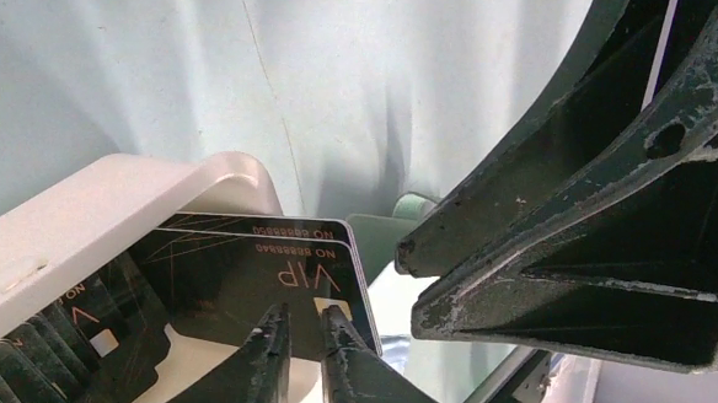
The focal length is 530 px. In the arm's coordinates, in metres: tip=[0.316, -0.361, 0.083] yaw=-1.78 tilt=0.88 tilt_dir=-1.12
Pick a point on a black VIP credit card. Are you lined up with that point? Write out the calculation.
Black VIP credit card: at (220, 274)
Spot straight below the gripper: (252, 291)
Offset right in the image ≈ -0.005 m
Offset up in the image ≈ 0.005 m
Image right, in the arm's axes = (cos(yaw), sin(yaw)) = (cos(-1.78), sin(-1.78)) = (-0.208, -0.978)
Image up, in the arm's axes = (-sin(yaw), cos(yaw)) = (0.978, -0.208)
Move = offset right · image right + offset up · image up = -0.005 · (-0.208, -0.978) + 0.005 · (0.978, -0.208) = (0.006, 0.004) m
New position = tip + move = (0.316, -0.361) + (0.006, 0.004) = (0.322, -0.357) m
Length of the move = √(0.006² + 0.004²) = 0.007 m
Lined up (within 0.02 m)? 0.007 < 0.02, so yes
